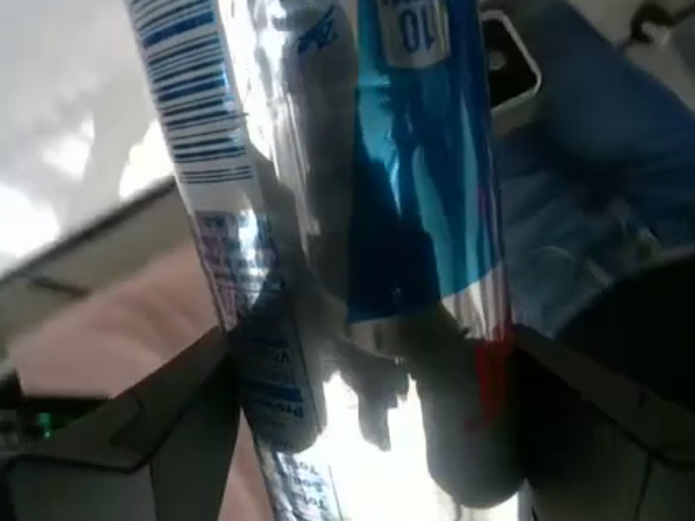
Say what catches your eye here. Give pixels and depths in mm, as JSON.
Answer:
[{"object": "can", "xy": [339, 199], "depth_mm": 68}]

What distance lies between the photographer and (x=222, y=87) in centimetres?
6.7

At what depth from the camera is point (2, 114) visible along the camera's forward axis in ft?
0.61

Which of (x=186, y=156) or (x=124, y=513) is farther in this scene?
(x=186, y=156)

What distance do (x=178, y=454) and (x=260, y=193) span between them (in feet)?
0.12

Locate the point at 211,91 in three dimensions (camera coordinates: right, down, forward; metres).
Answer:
(-0.018, -0.022, 0.068)

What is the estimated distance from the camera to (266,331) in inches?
3.05

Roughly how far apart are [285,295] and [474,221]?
0.03 metres

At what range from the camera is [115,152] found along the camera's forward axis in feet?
0.75

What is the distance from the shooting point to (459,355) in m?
0.08

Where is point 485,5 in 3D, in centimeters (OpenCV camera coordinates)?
(6.1, -11.3, 23.6)

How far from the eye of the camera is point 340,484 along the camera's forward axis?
8.0 cm

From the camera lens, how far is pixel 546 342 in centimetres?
9.3

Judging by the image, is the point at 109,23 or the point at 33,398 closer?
the point at 109,23

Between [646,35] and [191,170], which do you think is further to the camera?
[646,35]

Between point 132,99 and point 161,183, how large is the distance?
0.206ft

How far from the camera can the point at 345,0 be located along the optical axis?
0.202ft

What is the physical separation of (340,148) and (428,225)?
0.01 meters
